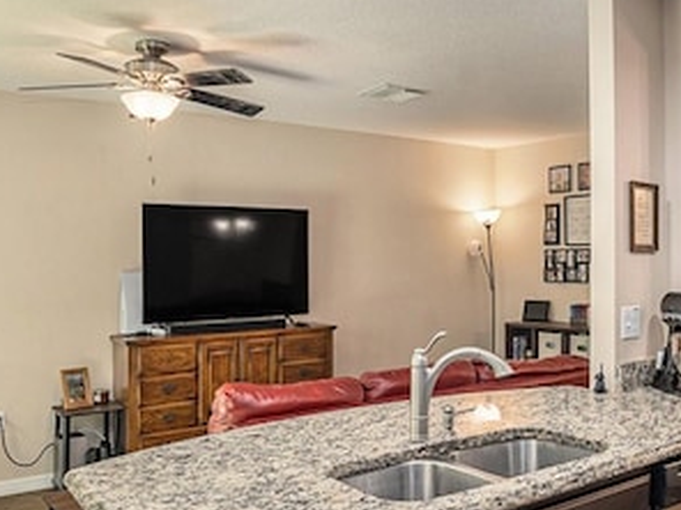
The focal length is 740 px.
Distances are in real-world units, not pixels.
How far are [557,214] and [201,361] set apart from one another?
3.31 meters

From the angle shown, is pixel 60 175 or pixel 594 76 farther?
pixel 60 175

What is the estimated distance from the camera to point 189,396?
5.08 m

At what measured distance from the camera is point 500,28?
3.42m

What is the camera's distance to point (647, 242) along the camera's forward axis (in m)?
2.69

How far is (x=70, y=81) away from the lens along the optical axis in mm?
4786

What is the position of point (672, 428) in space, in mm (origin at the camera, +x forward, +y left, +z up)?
(2018, -973, -511)

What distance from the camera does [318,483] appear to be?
1.68 metres

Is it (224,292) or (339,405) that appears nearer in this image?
(339,405)

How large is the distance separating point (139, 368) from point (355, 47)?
2.47m

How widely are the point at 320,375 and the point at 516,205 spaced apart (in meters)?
2.63

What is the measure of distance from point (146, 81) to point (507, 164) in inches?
160

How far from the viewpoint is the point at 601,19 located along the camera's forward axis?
271 centimetres

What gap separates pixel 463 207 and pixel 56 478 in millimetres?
3920

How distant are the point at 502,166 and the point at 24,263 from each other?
161 inches

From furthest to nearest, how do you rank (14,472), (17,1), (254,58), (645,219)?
(14,472) > (254,58) > (17,1) > (645,219)

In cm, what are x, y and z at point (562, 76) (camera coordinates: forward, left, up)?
(423, -132, 106)

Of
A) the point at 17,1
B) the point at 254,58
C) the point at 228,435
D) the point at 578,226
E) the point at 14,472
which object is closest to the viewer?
the point at 228,435

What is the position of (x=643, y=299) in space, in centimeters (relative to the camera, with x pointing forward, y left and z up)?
(270, -117, -17)

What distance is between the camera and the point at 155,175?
5585mm

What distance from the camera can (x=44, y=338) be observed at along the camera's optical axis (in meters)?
5.23

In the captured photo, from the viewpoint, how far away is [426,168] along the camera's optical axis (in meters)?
6.70
